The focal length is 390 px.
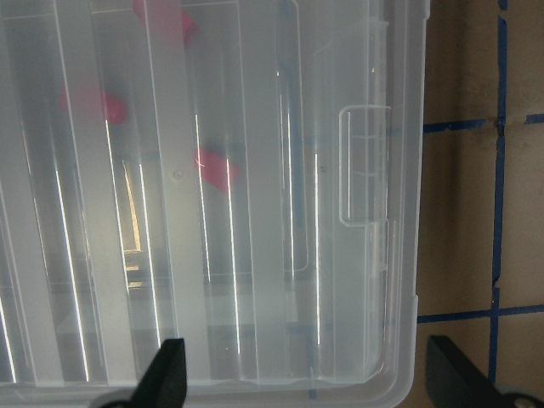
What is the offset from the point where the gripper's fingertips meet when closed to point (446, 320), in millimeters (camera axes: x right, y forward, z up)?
(206, 342, -93)

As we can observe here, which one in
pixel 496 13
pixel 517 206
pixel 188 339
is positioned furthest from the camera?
pixel 517 206

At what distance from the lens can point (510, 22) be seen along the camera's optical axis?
427 millimetres

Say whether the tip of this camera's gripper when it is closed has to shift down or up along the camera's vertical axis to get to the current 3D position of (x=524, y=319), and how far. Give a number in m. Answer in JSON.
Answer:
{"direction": "down", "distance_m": 0.092}

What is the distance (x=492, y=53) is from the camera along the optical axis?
1.425 ft

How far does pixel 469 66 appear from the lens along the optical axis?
17.21 inches

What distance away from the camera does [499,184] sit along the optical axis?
1.527ft

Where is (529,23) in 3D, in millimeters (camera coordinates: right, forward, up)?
(278, 428, 195)

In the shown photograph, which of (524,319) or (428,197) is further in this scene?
(524,319)

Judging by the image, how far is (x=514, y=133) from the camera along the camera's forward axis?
1.486 feet

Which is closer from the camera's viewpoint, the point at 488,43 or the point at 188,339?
the point at 188,339

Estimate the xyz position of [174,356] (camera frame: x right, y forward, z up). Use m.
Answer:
(-0.034, 0.131, -0.052)

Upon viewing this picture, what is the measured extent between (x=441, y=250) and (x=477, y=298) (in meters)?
0.083

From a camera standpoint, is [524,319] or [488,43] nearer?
[488,43]

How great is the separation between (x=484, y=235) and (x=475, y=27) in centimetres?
24.0

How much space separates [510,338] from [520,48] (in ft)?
1.176

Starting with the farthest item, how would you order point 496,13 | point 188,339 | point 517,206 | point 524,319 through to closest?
point 524,319 → point 517,206 → point 496,13 → point 188,339

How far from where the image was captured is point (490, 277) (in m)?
0.490

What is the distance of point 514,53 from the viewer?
434 millimetres

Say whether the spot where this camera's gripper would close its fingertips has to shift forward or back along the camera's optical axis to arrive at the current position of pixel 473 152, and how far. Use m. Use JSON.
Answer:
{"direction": "forward", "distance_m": 0.298}

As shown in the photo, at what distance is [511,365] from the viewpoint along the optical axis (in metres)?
0.516

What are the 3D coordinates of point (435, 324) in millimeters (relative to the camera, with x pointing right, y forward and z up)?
(203, 503, -158)

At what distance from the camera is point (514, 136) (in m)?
0.454

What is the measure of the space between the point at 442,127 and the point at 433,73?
0.203 feet

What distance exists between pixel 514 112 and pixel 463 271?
0.647 ft

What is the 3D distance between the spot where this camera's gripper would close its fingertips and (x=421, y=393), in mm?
448

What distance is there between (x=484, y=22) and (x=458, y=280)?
30.1cm
